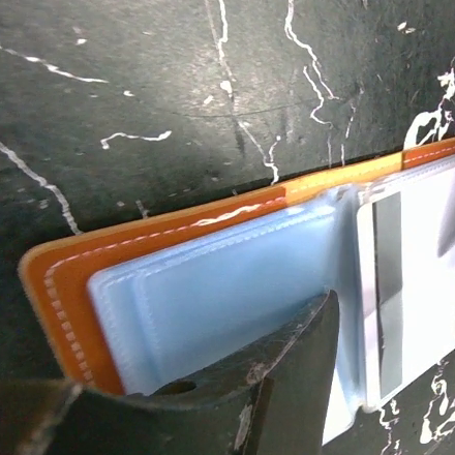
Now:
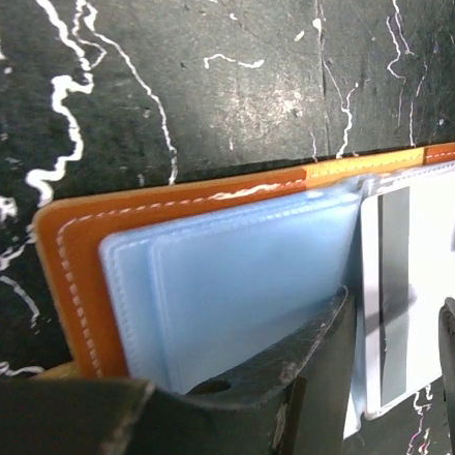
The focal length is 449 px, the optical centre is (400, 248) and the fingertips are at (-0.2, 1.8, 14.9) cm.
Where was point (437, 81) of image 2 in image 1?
[368, 120]
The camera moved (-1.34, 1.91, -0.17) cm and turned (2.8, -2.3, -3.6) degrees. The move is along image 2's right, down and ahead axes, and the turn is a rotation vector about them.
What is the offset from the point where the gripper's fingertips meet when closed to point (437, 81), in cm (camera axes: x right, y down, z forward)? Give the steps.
Match in image 1: (368, 120)
Lens distortion: small
Without the rotation = (368, 120) rotated by (-2.8, 2.3, 3.6) degrees = (394, 142)
Shift in y = 142 - 81 = 61 px
Pixels from centre = 142 - 248 = -106 px
Depth = (focal length * move down - pixels from centre * move ahead) / shift = (449 * 1.91 - (-106) * (-0.17)) / 61 = (857.59 - 18.02) / 61 = 839.57 / 61 = 13.8 cm
Right of the camera = (x - centre x) * depth / focal length = (437 - 400) * 13.8 / 449 = 1.1 cm
Down from the camera = (y - centre y) * depth / focal length = (81 - 248) * 13.8 / 449 = -5.1 cm
Offset = (right, down, depth) - fingertips = (1.1, -5.1, 13.8) - (-0.2, 1.8, 14.9) = (1.3, -6.9, -1.1) cm
Would closing now pinch that exact spot? no
